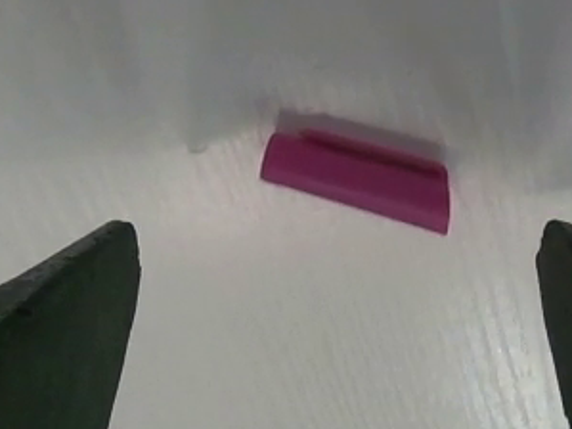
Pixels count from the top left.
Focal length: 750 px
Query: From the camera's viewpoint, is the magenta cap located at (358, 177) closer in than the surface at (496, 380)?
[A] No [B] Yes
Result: [B] Yes
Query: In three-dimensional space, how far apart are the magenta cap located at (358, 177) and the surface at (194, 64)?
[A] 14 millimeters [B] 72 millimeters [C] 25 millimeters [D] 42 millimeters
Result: [D] 42 millimeters
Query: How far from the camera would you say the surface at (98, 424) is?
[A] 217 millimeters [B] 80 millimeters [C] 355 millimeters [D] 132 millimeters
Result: [D] 132 millimeters
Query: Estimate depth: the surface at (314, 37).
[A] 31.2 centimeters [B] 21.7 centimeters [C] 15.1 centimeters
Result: [C] 15.1 centimeters
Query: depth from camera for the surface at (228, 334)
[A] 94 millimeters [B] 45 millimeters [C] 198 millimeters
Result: [C] 198 millimeters
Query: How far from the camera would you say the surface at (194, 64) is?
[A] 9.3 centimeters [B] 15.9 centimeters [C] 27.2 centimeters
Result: [B] 15.9 centimeters
